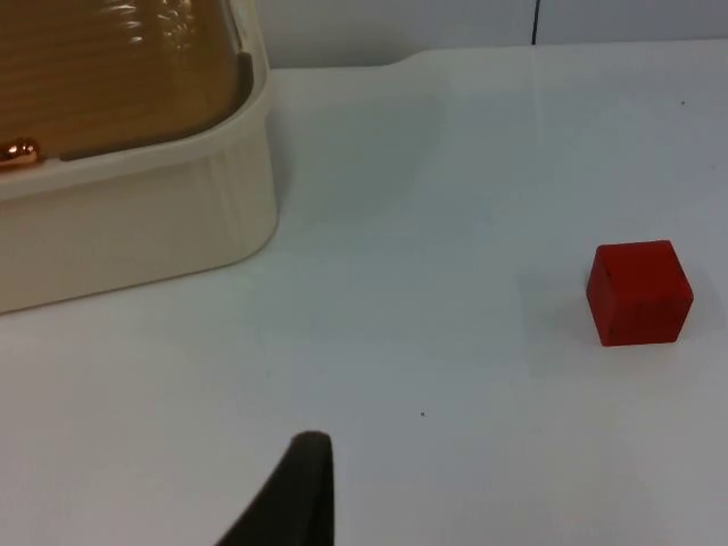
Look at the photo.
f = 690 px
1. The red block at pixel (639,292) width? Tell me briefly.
The red block at pixel (639,292) has a width of 7.1 centimetres.
